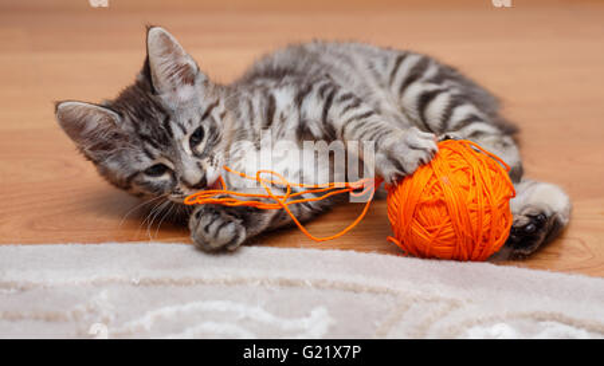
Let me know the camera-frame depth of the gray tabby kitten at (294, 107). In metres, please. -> Approximately 0.446 metres.
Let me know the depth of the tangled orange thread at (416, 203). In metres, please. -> Approximately 0.372 metres.
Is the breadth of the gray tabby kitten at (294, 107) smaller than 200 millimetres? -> Yes.
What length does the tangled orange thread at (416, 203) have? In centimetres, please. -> Approximately 14.5 centimetres.
